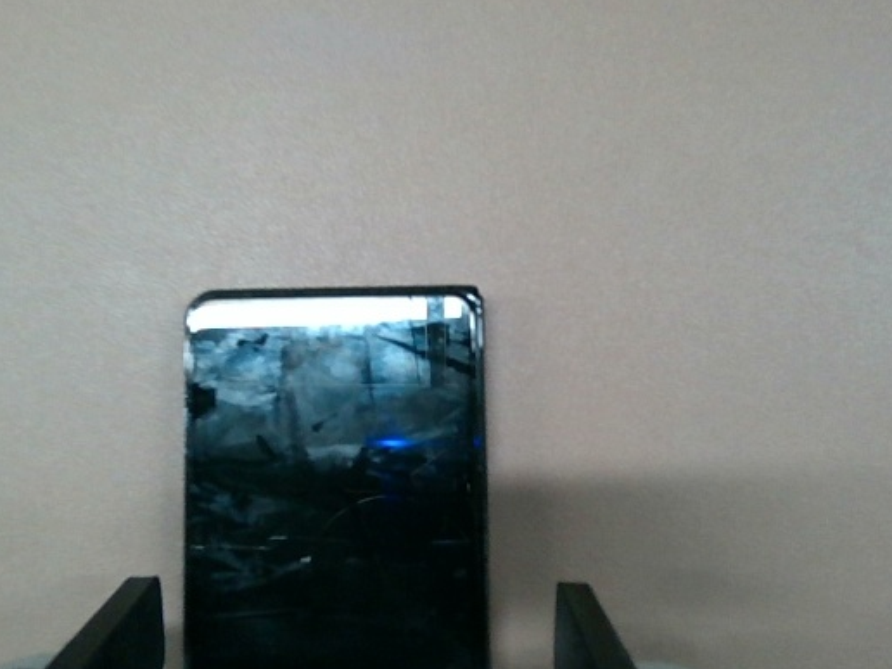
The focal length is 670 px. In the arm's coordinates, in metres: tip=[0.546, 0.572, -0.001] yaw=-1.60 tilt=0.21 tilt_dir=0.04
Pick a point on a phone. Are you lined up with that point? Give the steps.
Phone: pixel (337, 585)
Spot straight below the gripper: (364, 598)
Error right in the picture ≈ -0.005 m
Error up in the picture ≈ 0.006 m
Picture right, in the arm's axes = (cos(yaw), sin(yaw)) = (cos(-1.60), sin(-1.60)) = (-0.029, -1.000)
Picture up, in the arm's axes = (-sin(yaw), cos(yaw)) = (1.000, -0.029)
Move = error right × picture right + error up × picture up = -0.005 × (-0.029, -1.000) + 0.006 × (1.000, -0.029) = (0.006, 0.005) m
Goal = tip + move = (0.546, 0.572) + (0.006, 0.005) = (0.552, 0.577) m
Length of the move = √(0.006² + 0.005²) = 0.008 m
Lined up (within 0.02 m)? 0.008 < 0.02, so yes
